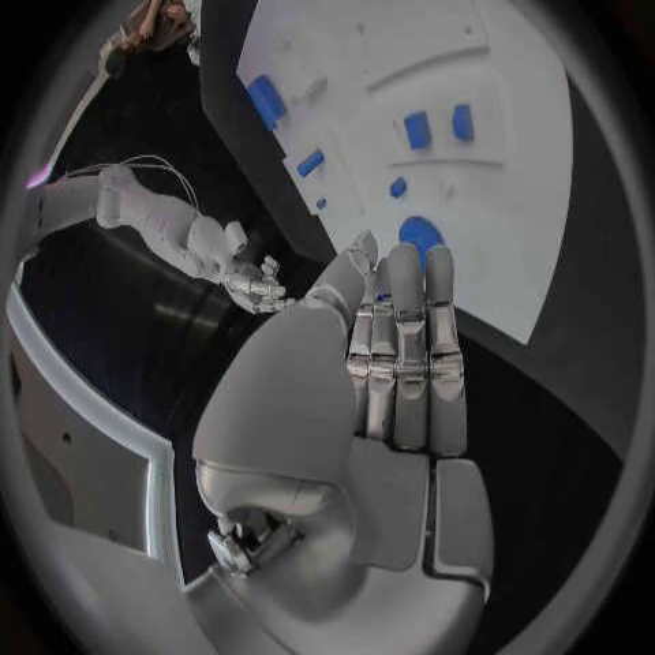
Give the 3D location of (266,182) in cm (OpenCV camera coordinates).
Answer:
(-17.1, -31.2, 42.4)

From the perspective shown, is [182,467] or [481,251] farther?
[182,467]

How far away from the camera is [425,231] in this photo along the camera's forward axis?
18.4 centimetres

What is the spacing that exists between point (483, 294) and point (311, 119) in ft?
0.932

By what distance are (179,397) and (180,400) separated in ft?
0.118

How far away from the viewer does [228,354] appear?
135.1 cm

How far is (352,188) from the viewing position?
0.232 meters

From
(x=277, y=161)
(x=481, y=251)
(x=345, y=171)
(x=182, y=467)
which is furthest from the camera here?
(x=182, y=467)

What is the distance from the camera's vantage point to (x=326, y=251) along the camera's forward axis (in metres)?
0.471

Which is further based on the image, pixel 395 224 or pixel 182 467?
pixel 182 467

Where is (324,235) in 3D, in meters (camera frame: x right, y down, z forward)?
(-0.015, -0.173, 0.416)

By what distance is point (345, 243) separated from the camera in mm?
360

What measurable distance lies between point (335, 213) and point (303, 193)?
71 mm

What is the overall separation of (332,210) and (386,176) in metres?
0.141

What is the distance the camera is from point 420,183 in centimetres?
15.8

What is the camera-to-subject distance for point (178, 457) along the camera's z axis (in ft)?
3.308

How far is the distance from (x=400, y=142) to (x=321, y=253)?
37.7 centimetres

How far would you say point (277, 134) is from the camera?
245 mm

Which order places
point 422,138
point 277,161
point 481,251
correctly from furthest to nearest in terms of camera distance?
point 277,161, point 481,251, point 422,138

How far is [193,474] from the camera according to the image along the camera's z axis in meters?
0.912

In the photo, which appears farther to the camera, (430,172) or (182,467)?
(182,467)

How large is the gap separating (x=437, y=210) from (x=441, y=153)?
5.8 centimetres

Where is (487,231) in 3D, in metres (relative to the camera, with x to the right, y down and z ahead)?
(0.154, -0.075, 0.134)
